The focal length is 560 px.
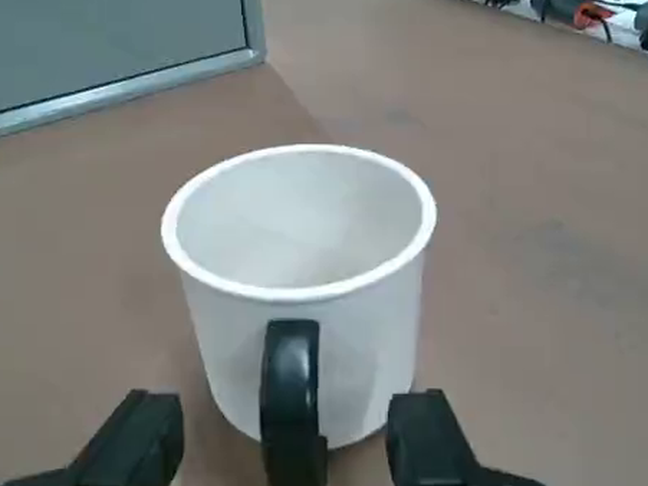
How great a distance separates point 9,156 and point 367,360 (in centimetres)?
38.1

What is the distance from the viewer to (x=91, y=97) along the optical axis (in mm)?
498

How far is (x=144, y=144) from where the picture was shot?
0.44 m

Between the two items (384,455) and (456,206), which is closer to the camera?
(384,455)

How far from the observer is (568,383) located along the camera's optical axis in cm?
23.4

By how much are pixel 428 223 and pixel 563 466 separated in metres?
0.11

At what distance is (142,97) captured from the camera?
52.5 centimetres

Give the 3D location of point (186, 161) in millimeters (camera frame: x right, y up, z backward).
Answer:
(-103, 61, -413)

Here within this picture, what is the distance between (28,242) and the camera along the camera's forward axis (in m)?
0.34

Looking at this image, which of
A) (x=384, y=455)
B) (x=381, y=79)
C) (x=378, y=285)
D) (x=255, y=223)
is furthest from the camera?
(x=381, y=79)

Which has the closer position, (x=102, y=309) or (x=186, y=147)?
(x=102, y=309)

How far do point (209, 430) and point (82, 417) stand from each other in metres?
0.06

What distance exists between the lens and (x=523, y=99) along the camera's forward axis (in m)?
0.48

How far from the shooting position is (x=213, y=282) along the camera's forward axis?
16.1cm

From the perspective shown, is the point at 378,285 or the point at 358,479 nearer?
the point at 378,285

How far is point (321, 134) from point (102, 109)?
214mm

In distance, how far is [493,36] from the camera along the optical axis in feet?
2.09

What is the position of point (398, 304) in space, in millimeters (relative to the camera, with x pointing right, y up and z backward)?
(23, -19, -175)

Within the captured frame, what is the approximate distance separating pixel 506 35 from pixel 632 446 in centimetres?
54.5

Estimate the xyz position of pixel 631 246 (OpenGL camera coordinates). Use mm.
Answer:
(171, -2, -307)

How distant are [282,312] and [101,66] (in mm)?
428

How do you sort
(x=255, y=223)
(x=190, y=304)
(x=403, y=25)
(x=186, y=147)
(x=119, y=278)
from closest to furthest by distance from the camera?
(x=190, y=304) < (x=255, y=223) < (x=119, y=278) < (x=186, y=147) < (x=403, y=25)

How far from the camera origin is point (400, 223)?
213mm
